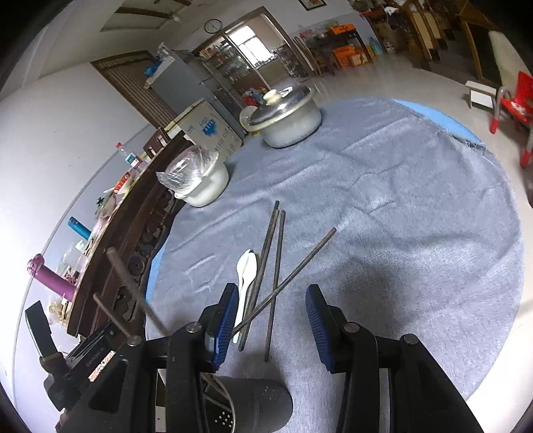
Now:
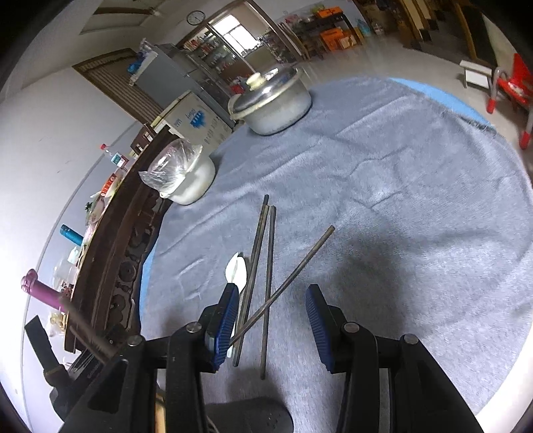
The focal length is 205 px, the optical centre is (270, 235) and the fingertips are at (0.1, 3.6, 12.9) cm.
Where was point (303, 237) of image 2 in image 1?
[309, 237]
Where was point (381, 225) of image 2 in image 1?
[376, 227]
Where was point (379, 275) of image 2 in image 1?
[374, 269]
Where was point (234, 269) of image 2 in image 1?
[245, 263]
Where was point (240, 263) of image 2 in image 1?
[251, 258]
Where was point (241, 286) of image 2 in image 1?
[250, 279]
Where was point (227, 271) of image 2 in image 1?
[238, 266]
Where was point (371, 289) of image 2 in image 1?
[366, 280]
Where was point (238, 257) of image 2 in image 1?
[249, 253]
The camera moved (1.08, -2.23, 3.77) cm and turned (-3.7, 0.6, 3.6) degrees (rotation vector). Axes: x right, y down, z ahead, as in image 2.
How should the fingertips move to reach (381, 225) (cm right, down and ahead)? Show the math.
Match in image 1: (376, 227)
Lens distortion: large, but it has little effect on this depth
With the camera's turn undone = (376, 227) rotated by (3.7, -0.6, -3.6) degrees = (373, 207)
Disparity in y = 207 - 225 = -18 px
Pixels from centre = 207 - 235 = -28 px
Depth = (focal length * move down - pixels from centre * move ahead) / disparity = (205 * (-2.23) - (-28) * 3.77) / (-18) = (-457.15 - (-105.56)) / (-18) = -351.59 / (-18) = 19.5 cm
Right of the camera ~ 11.8 cm
Down from the camera ~ -1.1 cm
From the fingertips = (right, down, depth) - fingertips = (11.8, -1.1, 19.5) - (0.1, 3.6, 12.9) = (11.7, -4.7, 6.6) cm
If I closed now, would that point be between the fingertips? no
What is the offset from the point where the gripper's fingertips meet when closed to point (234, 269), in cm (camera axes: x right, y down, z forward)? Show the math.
Match in image 1: (245, 263)
Lens distortion: small
With the camera's turn undone = (245, 263) rotated by (3.7, -0.6, -3.6) degrees = (244, 251)
Disparity in y = 251 - 269 = -18 px
Pixels from centre = 251 - 235 = 16 px
Depth = (focal length * move down - pixels from centre * move ahead) / disparity = (205 * (-2.23) - 16 * 3.77) / (-18) = (-457.15 - 60.32) / (-18) = -517.47 / (-18) = 28.7 cm
Right of the camera = (x - centre x) * depth / focal length = (234 - 270) * 28.7 / 205 = -5.0 cm
Down from the camera = (y - centre y) * depth / focal length = (269 - 235) * 28.7 / 205 = 4.8 cm
From the fingertips = (right, down, depth) - fingertips = (-5.0, 4.8, 28.7) - (0.1, 3.6, 12.9) = (-5.1, 1.2, 15.8) cm
If I closed now, would that point be between the fingertips? no
